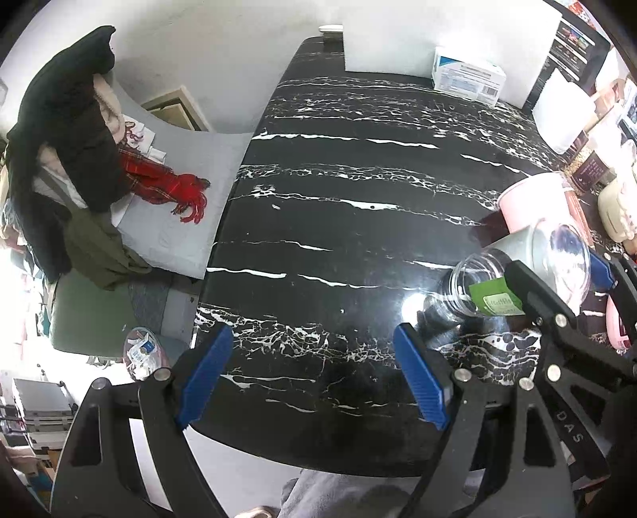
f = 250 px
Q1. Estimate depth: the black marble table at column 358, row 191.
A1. about 0.257 meters

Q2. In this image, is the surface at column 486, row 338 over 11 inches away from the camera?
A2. no

